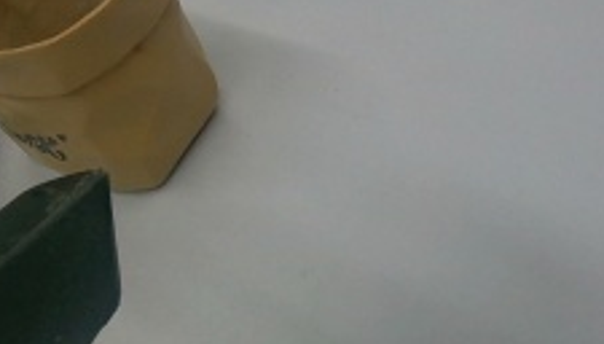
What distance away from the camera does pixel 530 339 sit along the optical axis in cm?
16.3

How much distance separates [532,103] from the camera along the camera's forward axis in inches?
8.17

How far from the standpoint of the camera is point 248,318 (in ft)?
0.60

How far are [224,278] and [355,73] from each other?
0.10 m

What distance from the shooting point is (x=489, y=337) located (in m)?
0.17

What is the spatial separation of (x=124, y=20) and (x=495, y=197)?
0.13 meters

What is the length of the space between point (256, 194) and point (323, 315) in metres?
0.05

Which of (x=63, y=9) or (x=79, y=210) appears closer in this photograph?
(x=79, y=210)

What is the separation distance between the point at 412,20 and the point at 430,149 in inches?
2.66

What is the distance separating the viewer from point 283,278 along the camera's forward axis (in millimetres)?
190

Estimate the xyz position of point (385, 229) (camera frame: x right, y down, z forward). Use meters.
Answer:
(0.028, 0.019, 0.192)

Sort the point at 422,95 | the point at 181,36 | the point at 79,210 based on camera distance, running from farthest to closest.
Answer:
the point at 422,95 > the point at 181,36 > the point at 79,210

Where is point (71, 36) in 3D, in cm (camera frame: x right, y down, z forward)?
(-6.2, -3.7, 16.0)

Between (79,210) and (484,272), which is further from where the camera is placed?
(484,272)

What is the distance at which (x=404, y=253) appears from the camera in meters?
0.19

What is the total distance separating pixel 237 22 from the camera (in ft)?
0.87

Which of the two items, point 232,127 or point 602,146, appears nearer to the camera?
point 602,146

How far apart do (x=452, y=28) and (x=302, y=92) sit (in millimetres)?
68

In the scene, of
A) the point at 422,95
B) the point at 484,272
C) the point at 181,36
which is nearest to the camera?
the point at 484,272

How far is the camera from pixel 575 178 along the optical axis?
0.19m

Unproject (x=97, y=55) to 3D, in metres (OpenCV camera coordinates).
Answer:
(-0.058, -0.034, 0.169)

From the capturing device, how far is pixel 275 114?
229 mm

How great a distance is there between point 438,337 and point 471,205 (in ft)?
0.15
